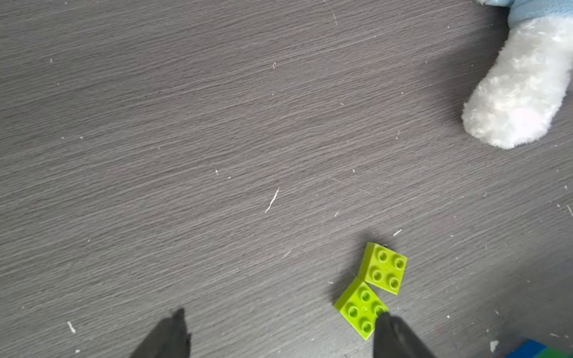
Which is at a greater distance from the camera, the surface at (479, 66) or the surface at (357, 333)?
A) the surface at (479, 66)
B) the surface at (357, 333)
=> A
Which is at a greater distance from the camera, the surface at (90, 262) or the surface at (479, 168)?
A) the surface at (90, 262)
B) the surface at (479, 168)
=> B
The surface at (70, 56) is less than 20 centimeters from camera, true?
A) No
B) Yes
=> A
